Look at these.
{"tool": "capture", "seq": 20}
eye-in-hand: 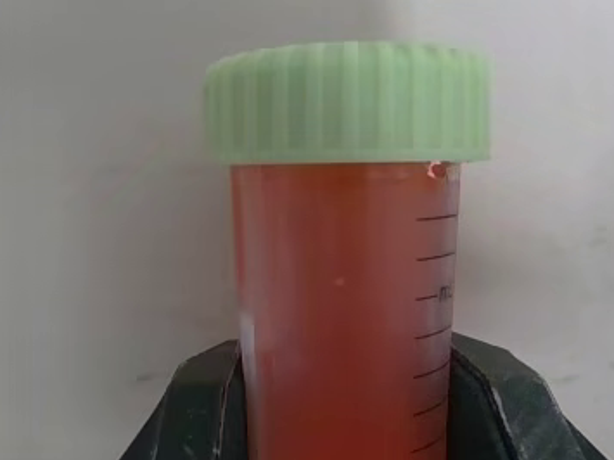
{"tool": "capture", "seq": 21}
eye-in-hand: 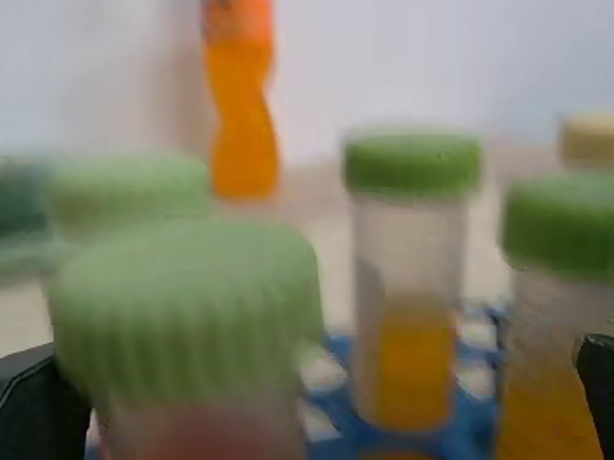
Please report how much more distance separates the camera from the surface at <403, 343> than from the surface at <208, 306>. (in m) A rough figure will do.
Approximately 0.11m.
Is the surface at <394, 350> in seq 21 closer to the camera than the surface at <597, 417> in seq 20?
No.
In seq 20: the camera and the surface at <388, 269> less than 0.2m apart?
Yes.
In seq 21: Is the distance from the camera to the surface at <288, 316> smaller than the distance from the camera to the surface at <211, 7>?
Yes.
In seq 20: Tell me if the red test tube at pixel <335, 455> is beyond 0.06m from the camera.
Yes.
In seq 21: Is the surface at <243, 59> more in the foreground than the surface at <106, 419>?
No.
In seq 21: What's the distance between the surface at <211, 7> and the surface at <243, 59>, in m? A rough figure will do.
Approximately 0.05m.
